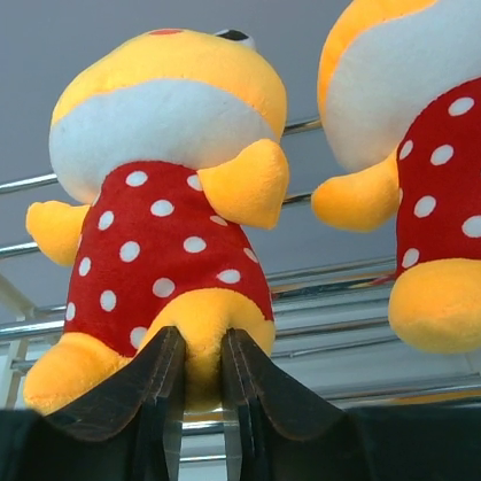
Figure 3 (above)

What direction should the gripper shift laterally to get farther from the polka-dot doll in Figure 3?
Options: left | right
right
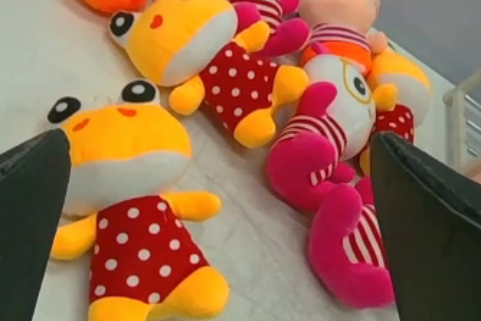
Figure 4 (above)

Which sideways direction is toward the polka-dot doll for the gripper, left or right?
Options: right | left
left
